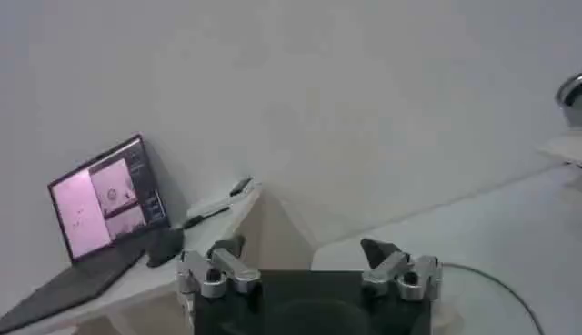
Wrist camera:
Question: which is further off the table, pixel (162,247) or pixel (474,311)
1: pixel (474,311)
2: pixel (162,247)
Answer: 2

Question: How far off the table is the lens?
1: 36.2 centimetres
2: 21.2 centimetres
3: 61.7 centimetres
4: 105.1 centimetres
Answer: 1

